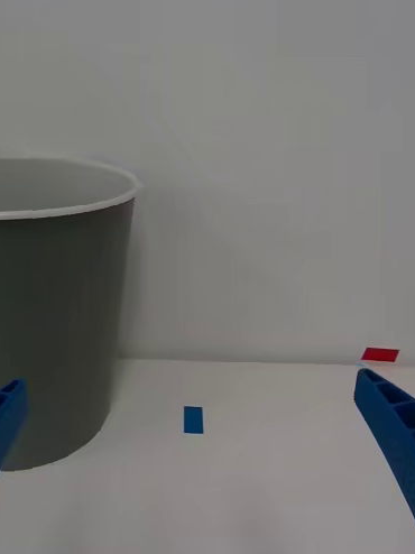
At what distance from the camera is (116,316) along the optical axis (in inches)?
14.98

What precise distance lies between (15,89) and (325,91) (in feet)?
0.977

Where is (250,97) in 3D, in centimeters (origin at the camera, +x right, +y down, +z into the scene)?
(4.2, -17.5, 42.3)

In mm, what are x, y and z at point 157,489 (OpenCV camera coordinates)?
(-41, 174, 365)

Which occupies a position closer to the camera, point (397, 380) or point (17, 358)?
point (17, 358)

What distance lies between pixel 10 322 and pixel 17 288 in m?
0.029

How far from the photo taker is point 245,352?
1.803ft

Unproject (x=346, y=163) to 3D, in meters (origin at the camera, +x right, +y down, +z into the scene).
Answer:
(0.143, -0.118, 0.459)

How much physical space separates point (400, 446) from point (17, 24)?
1.442ft

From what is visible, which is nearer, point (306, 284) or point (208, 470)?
point (208, 470)

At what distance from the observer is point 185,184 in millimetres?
455

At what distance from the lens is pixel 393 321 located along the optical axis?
54.8cm

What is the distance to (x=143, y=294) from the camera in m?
0.506

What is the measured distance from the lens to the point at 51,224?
26.7 centimetres

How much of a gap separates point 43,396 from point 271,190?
29.6 centimetres

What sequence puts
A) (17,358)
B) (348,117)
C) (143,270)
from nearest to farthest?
(17,358), (348,117), (143,270)

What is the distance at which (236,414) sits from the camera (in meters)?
0.458

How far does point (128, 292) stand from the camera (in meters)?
0.503

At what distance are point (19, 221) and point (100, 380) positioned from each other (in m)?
0.182

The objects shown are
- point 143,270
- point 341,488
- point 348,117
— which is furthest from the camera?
point 143,270

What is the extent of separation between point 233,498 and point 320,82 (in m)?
0.383

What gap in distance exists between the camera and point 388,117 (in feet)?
1.447
